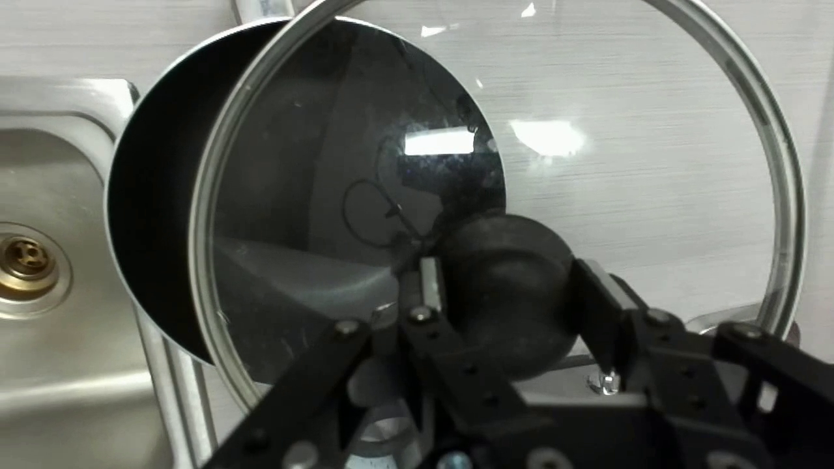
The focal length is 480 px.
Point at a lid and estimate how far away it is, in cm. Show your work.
Position in the image: (421, 114)
Opposite edges: (192, 217), (789, 134)
Size in the image = sqrt((789 - 192)^2 + (217 - 134)^2) = 603 px
True size: about 24.7 cm
Depth = focal length * true size / size in the image = 480 * 24.7 / 603 = 19.7 cm
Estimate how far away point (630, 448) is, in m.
0.09
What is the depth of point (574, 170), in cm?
45.0
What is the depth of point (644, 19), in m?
0.41
